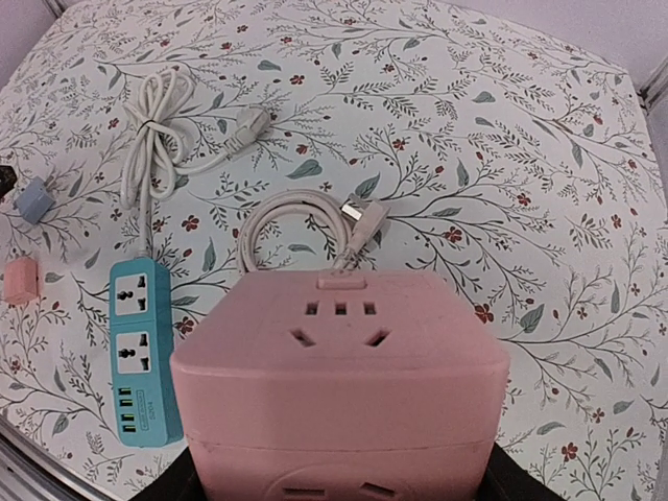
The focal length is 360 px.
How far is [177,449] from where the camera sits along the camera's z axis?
251 mm

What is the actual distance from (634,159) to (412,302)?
473 millimetres

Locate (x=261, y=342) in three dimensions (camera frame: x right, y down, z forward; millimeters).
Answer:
(-13, 17, 60)

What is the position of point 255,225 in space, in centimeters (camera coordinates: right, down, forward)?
(-7.2, -2.0, 31.1)

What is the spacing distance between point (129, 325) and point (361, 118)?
0.296 m

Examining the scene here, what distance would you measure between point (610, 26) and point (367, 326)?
609mm

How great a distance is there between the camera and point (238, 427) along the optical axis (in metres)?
0.052

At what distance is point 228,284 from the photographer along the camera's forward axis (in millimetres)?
298

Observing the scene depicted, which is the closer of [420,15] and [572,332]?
[572,332]

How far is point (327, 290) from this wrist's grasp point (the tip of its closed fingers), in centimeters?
4.3

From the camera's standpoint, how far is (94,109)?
0.377 metres

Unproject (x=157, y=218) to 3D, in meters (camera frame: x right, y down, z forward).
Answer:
(-0.176, -0.029, 0.320)

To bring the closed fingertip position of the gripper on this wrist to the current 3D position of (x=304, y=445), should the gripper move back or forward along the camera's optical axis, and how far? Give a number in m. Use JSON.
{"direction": "back", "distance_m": 0.041}

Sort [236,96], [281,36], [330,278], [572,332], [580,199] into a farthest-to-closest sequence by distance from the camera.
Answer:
[281,36]
[236,96]
[580,199]
[572,332]
[330,278]

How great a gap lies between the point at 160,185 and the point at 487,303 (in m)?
0.335

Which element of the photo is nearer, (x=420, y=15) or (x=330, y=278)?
(x=330, y=278)

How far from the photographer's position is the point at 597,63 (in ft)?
1.312

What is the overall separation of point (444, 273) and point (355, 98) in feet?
0.684

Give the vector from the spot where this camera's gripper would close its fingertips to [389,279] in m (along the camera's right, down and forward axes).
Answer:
(0.014, -0.044, 0.004)

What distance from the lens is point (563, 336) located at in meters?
0.276

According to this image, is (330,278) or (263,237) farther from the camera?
(263,237)

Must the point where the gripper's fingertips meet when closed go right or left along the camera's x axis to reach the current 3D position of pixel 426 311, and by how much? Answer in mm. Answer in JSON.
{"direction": "right", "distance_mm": 18}

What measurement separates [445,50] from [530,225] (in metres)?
0.249

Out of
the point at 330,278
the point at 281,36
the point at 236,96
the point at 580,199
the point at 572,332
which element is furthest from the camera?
the point at 281,36

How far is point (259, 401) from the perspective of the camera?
51mm

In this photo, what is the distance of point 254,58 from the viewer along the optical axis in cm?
38.9

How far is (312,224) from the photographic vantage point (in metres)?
0.315
